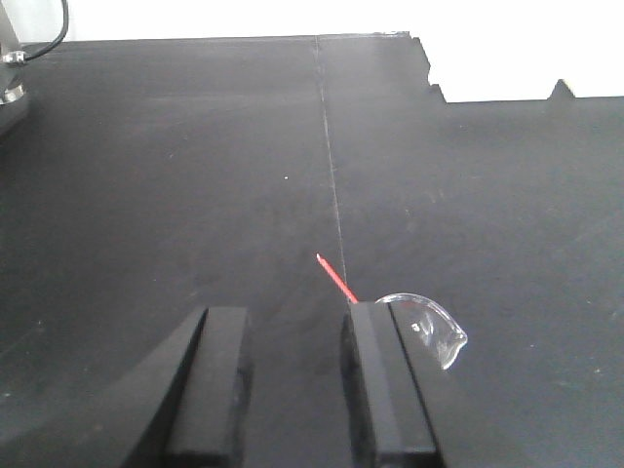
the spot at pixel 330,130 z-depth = 56.3 centimetres
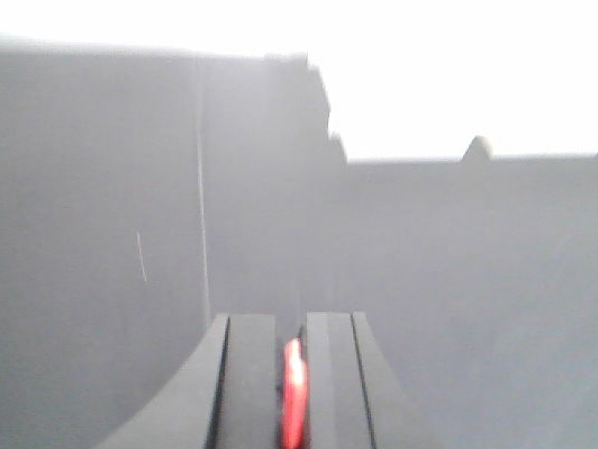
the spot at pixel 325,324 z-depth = 11.0 centimetres
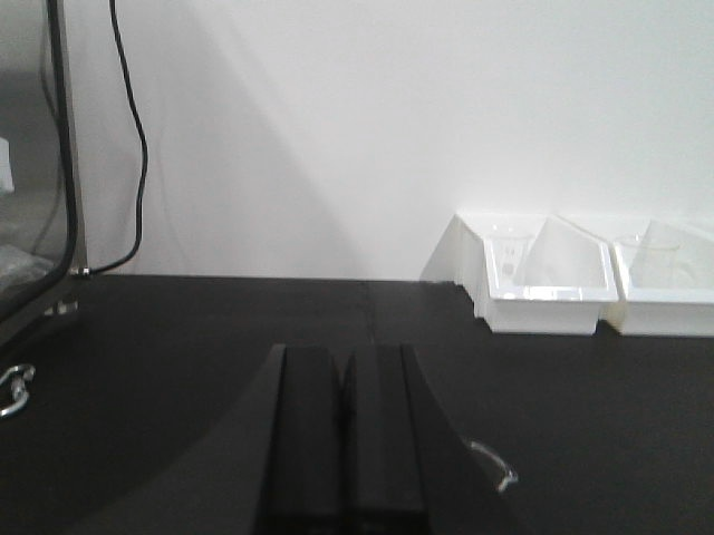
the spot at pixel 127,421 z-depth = 48.1 centimetres
